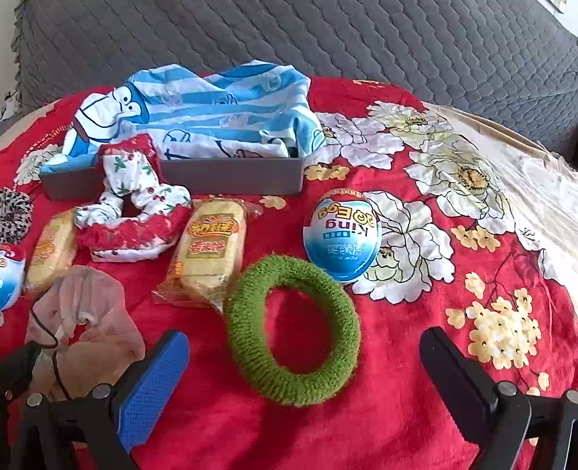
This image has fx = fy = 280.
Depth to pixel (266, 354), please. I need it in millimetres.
123 mm
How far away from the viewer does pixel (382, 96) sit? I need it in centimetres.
43.3 cm
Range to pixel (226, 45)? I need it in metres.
0.526 m
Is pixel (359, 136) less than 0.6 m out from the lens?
yes
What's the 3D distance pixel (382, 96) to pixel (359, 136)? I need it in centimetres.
17.9 cm
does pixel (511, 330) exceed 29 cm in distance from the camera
no
